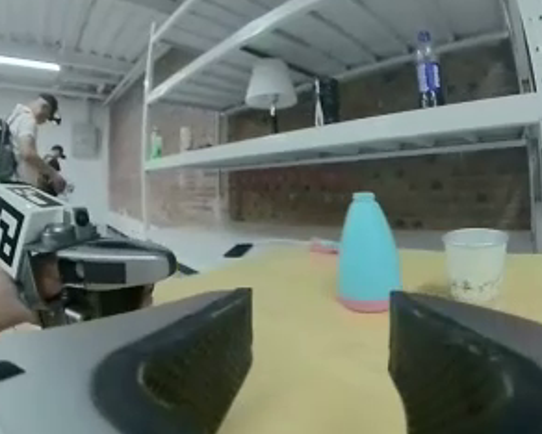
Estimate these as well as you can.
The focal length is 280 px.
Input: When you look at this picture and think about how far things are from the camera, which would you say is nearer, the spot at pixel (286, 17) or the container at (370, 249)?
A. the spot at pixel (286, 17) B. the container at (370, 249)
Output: B.
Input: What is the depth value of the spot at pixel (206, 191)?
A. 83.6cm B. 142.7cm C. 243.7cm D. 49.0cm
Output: C.
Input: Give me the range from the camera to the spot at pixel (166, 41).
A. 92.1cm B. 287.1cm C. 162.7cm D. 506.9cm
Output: C.
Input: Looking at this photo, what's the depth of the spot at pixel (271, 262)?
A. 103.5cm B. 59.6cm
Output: B.
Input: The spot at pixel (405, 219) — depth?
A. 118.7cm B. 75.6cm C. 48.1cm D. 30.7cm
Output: A.
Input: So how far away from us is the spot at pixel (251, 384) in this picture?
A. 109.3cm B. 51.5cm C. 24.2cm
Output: C.
